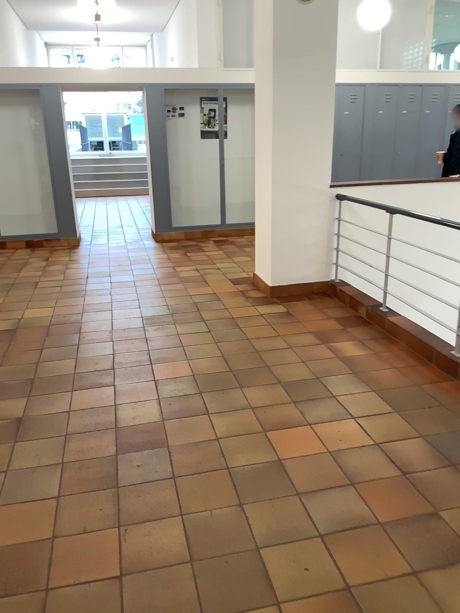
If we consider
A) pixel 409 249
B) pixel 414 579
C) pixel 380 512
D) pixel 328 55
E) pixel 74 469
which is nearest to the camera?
pixel 414 579

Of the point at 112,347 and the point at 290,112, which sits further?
the point at 290,112

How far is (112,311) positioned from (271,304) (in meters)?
1.41

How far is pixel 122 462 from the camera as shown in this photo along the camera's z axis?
244 centimetres

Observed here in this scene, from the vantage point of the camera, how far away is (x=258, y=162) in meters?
4.59

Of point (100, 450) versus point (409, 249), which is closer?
point (100, 450)

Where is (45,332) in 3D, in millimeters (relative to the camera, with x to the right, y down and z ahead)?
(-1463, 264, 4070)

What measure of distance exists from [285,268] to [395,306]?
1.21 meters

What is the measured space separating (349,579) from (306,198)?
3.49 metres

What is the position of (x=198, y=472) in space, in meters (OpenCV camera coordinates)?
(-0.14, 0.80, 2.37)

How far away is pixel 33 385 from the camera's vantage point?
3229mm

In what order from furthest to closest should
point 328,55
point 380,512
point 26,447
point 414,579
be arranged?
point 328,55 → point 26,447 → point 380,512 → point 414,579

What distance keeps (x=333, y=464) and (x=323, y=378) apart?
91 centimetres

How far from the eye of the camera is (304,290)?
4.94m

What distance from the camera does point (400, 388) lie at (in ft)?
10.2

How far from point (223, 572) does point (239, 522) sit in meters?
0.25

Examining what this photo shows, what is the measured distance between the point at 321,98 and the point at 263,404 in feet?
9.40

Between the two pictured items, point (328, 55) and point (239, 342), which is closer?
point (239, 342)

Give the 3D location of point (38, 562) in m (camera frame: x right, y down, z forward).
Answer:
(-0.70, 0.97, 1.88)

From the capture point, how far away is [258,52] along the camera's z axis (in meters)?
4.33

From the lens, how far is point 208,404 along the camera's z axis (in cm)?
297

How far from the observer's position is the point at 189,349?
375cm

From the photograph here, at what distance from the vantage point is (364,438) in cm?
259
